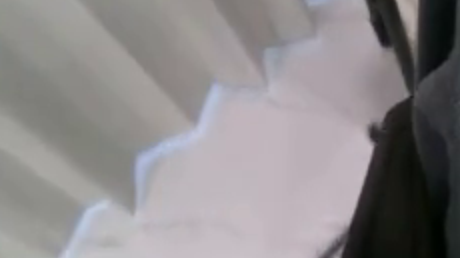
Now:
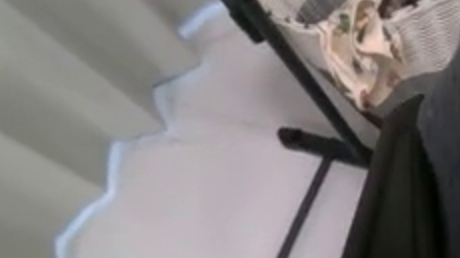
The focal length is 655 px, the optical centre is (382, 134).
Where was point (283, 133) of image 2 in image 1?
[372, 129]
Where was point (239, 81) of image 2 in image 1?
[346, 65]
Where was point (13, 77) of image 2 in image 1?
[151, 2]
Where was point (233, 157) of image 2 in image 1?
[320, 134]
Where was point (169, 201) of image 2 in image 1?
[249, 155]
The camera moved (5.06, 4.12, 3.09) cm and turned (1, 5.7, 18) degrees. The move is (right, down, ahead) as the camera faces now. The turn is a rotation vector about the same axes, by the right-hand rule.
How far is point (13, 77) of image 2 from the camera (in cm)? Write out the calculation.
In image 1: (151, 2)
Lens distortion: too large to triangulate
Depth ≈ 120.6 cm
